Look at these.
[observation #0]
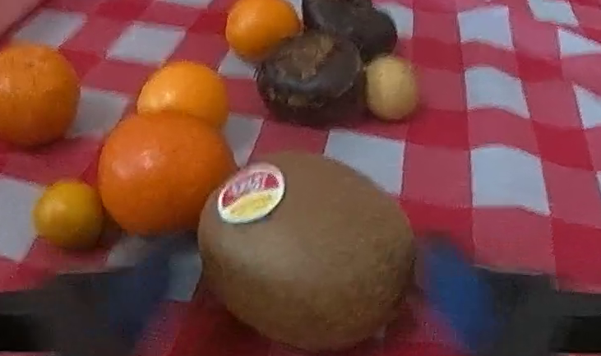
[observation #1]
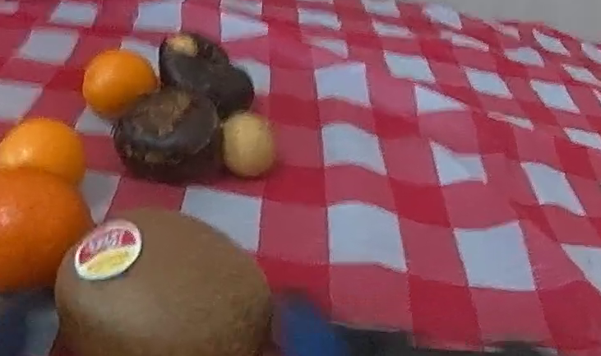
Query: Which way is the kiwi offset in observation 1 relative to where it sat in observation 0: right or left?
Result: left
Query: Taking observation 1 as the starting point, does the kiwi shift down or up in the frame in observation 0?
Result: up
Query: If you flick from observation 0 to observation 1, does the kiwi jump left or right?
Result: left
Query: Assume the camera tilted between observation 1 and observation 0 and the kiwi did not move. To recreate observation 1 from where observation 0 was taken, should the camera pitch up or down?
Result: up
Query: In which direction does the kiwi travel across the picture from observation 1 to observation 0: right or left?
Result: right
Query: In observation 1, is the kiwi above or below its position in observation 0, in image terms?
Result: below
